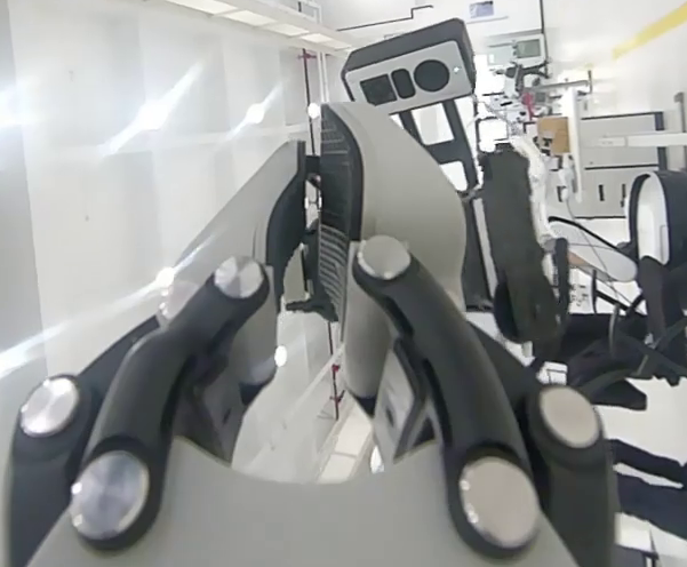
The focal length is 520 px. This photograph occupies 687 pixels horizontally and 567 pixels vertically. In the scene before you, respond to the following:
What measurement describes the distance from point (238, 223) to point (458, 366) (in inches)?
1.98

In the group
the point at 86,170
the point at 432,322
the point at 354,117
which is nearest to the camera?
the point at 432,322

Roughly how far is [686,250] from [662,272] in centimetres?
18.6

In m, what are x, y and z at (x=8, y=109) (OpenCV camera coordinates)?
(-2.807, -1.422, 3.833)

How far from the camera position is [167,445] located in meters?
0.07

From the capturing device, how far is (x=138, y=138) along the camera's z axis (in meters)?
4.91

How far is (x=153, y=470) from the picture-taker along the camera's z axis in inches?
2.69

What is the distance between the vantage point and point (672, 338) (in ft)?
7.61

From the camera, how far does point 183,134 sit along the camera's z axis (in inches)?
212.28

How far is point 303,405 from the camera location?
7052mm

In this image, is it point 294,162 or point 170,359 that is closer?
point 170,359

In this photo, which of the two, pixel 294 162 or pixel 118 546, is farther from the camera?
pixel 294 162

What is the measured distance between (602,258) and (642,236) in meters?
0.23

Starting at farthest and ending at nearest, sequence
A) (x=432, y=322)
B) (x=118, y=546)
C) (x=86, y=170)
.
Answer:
(x=86, y=170) > (x=432, y=322) > (x=118, y=546)

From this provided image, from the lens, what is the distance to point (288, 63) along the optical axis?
22.450 ft

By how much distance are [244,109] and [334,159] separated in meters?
6.56

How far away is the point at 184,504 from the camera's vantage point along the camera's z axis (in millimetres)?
68

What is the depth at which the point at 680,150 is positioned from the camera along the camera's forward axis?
2865mm

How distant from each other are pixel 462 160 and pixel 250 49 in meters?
6.76

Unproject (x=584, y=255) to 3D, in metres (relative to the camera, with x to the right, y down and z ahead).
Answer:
(1.321, -0.193, 2.970)

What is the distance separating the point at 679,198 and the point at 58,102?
15.212 feet

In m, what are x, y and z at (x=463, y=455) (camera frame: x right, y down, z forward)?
(0.015, 0.020, 0.073)
